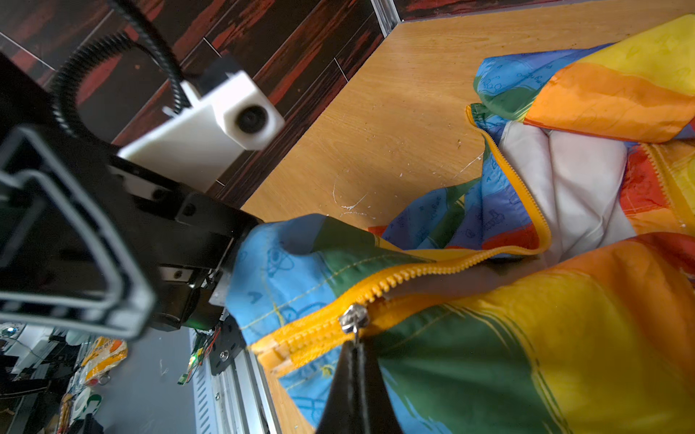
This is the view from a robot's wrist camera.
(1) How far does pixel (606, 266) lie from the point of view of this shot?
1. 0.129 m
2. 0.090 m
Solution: 1. 0.129 m
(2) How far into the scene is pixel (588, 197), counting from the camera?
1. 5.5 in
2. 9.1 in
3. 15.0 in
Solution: 2. 9.1 in
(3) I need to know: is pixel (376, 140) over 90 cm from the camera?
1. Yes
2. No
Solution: 2. No
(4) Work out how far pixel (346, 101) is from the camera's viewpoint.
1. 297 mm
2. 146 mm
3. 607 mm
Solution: 3. 607 mm
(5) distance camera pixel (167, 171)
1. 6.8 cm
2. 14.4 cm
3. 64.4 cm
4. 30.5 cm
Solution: 2. 14.4 cm
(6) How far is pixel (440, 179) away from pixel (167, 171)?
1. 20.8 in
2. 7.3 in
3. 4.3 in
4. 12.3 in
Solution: 4. 12.3 in
